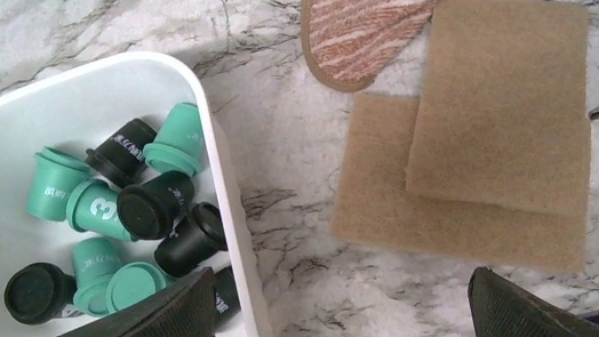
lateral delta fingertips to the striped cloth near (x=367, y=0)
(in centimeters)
right 1.8 cm
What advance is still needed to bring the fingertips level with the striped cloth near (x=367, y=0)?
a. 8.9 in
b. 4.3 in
a.
